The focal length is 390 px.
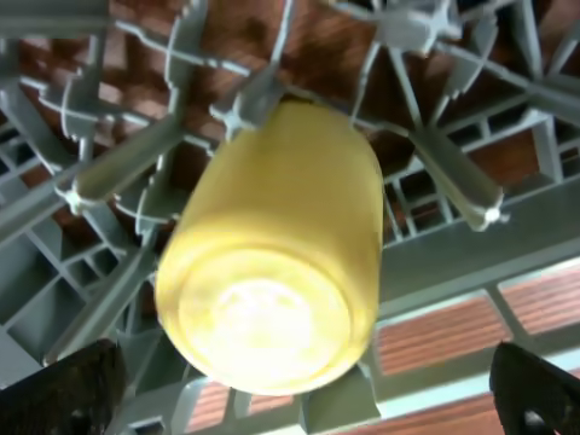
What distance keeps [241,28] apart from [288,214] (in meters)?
0.107

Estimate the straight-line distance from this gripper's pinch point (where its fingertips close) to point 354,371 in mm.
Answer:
59

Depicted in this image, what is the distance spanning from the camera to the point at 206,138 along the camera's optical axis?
0.603 ft

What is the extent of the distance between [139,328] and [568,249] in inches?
8.94

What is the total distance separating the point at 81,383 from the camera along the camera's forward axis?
8.0cm

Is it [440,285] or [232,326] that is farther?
[440,285]

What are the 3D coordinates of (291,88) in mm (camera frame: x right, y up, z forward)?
(1, 59, 181)

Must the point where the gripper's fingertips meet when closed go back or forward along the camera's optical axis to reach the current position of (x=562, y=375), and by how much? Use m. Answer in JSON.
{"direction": "back", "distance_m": 0.024}

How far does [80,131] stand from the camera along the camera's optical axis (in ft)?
0.579

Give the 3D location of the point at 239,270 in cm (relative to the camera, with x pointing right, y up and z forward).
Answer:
(-1.3, -1.4, 10.3)

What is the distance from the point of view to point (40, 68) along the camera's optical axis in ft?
0.606

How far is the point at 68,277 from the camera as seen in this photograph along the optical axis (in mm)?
224

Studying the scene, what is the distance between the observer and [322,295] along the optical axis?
0.335ft

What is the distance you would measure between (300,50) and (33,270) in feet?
0.593

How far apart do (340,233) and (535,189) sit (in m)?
0.133

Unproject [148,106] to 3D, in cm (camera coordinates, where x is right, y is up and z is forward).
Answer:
(-6.8, 5.3, 19.1)

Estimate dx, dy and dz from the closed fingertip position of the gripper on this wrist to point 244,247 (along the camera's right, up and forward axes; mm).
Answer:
(-15, 27, 6)

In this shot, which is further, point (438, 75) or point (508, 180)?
point (508, 180)

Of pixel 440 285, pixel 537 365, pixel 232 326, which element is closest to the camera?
pixel 537 365

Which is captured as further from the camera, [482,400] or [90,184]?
[482,400]

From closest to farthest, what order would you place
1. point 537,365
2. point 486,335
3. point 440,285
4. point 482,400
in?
point 537,365 → point 440,285 → point 486,335 → point 482,400

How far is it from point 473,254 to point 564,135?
7.1 cm

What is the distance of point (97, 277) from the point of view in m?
0.227

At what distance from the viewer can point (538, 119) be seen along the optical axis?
6.67 inches

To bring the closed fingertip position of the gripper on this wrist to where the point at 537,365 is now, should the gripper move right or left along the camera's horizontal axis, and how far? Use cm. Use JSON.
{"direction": "right", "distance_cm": 4.6}

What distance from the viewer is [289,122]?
14.1 centimetres

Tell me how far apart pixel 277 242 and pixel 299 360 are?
0.037m
